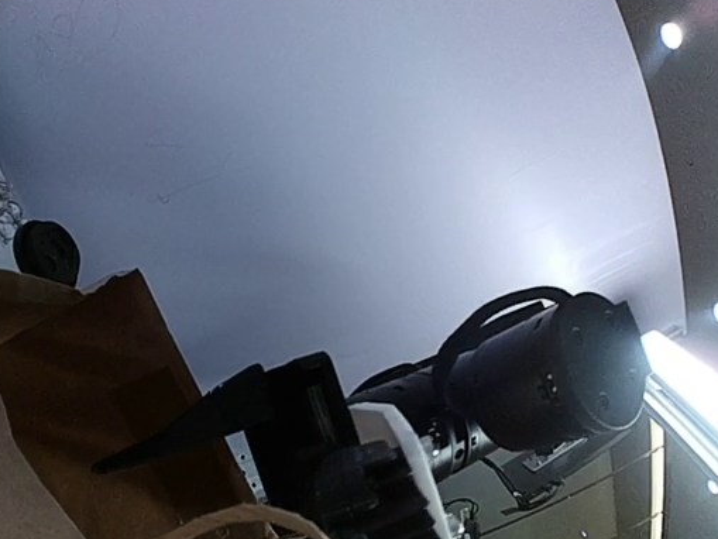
Point <525, 518> appears at a camera distance of 118.5in.
From the lens, point <305, 368> is about 7.2in away.
Of point <495, 196> and point <96, 464>, the one with the larger depth is point <495, 196>.
